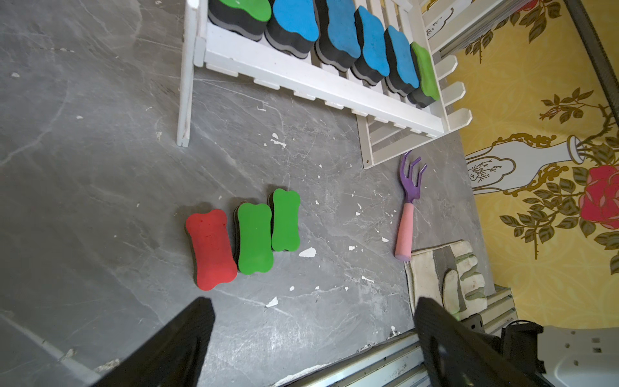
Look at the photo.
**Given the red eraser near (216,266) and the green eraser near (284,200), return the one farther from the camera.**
the green eraser

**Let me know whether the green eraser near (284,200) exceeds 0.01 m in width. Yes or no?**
yes

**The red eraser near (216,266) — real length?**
0.066 m

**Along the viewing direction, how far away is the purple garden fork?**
0.441 m

